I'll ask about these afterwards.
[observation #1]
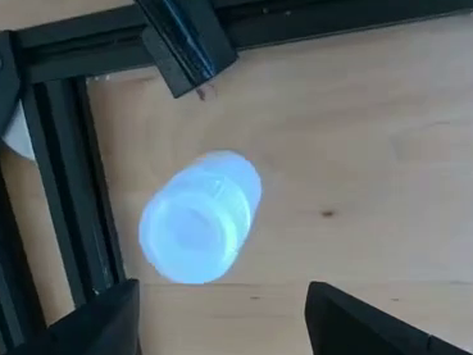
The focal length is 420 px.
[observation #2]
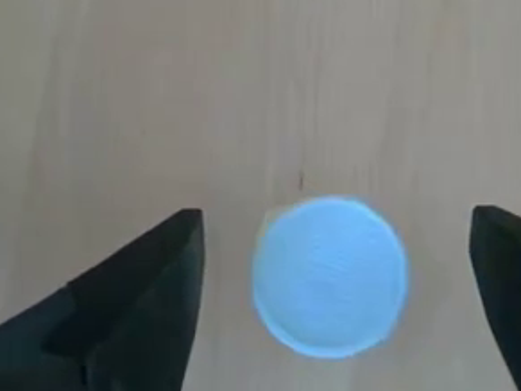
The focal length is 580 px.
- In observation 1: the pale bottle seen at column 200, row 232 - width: 3cm
